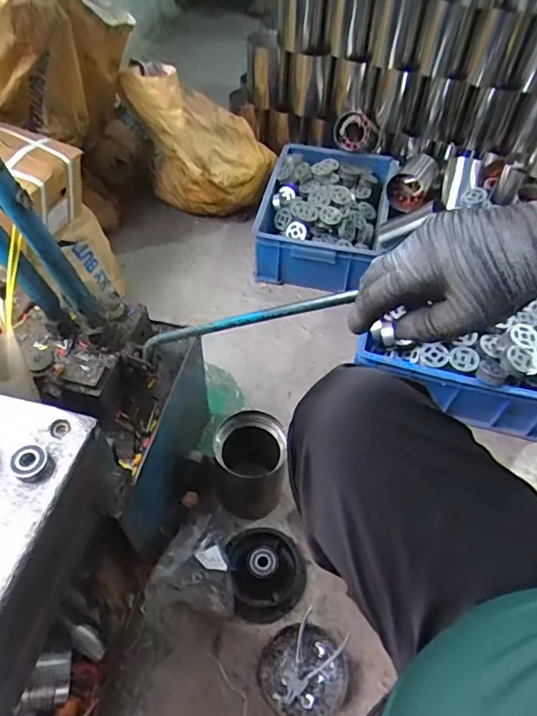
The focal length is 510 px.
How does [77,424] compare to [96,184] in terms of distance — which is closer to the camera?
[77,424]

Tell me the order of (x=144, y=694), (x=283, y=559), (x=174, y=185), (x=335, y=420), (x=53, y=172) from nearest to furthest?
(x=335, y=420) → (x=144, y=694) → (x=283, y=559) → (x=53, y=172) → (x=174, y=185)

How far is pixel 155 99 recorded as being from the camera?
3.485ft

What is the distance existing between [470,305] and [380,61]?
1.323m

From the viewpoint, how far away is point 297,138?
64.49 inches

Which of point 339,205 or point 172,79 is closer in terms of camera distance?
point 172,79

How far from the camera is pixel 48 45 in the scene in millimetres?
959

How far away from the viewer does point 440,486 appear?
42.8 cm

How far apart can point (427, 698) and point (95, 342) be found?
1.739ft

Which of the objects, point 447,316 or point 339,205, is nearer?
point 447,316

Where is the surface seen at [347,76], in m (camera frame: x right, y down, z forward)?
(0.227, -0.808, 1.475)

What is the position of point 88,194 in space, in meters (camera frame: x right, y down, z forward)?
(-0.464, -0.421, 1.326)

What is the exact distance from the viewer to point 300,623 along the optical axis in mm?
797

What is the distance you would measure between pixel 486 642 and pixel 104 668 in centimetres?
61.5

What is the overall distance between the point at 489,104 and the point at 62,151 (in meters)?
1.122

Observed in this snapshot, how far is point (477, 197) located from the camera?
46.76 inches

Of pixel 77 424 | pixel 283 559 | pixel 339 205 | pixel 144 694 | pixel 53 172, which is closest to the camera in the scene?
pixel 77 424

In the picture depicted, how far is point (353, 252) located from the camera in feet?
3.841

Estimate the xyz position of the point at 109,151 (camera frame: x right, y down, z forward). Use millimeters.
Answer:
(-418, -543, 1354)

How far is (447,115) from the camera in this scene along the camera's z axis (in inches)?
68.81

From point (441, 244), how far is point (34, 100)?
3.462 feet

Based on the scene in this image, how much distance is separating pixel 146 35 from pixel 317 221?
5.681 ft

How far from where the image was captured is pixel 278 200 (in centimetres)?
129.0
